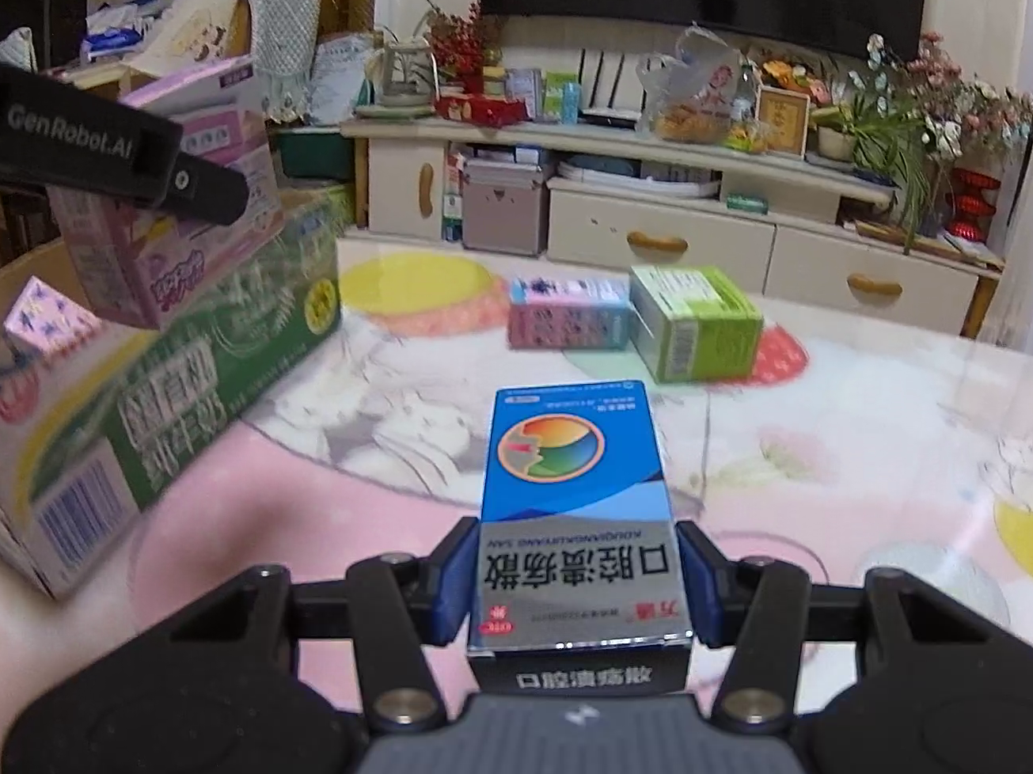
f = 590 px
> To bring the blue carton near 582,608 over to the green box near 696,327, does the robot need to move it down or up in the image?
up
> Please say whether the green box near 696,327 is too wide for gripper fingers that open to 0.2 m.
no
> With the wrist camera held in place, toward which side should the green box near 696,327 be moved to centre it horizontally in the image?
left
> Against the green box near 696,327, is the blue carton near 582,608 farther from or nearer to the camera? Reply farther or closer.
closer
